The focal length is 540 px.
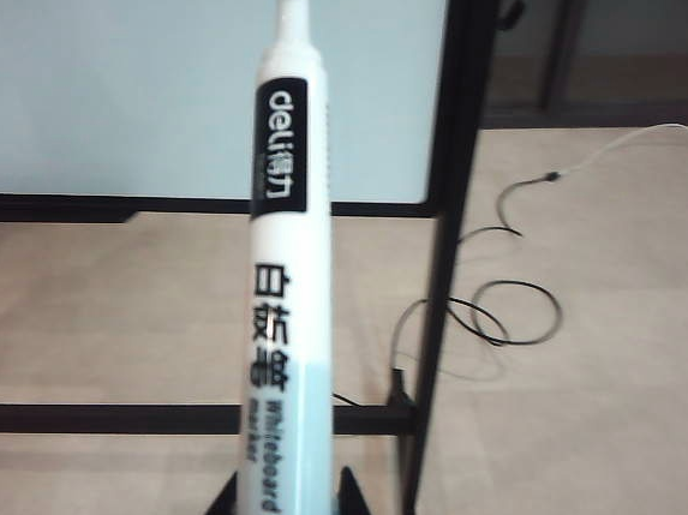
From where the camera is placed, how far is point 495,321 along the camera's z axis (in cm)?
133.1

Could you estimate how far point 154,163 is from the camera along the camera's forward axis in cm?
49.7

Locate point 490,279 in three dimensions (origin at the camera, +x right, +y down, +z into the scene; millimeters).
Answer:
(391, 58, 1453)

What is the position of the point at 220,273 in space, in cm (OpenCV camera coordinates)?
(-33.6, 4.3, 148.4)

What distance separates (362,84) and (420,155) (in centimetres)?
8.3

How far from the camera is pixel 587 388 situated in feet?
3.85

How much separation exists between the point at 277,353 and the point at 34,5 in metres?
0.45

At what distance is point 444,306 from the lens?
593 mm

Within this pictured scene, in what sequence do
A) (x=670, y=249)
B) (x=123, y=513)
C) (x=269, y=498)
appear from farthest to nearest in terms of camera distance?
(x=670, y=249) → (x=123, y=513) → (x=269, y=498)

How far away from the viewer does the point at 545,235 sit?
160.0 cm

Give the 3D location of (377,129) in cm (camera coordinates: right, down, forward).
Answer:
(2.9, -11.0, 47.1)

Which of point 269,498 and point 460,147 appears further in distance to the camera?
point 460,147

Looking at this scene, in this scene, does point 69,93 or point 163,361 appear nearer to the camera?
point 69,93

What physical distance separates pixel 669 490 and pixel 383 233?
934 millimetres

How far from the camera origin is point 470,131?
0.46 m

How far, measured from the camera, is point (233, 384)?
119.0 cm

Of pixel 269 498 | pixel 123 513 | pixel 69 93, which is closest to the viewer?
pixel 269 498

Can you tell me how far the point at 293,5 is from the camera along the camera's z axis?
0.369ft

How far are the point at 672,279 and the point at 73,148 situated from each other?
1.47 m

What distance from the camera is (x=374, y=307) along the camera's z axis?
54.03 inches

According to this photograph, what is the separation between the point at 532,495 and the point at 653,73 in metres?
1.77

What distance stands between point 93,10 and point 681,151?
211.6 cm

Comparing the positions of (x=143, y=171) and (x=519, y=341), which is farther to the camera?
(x=519, y=341)
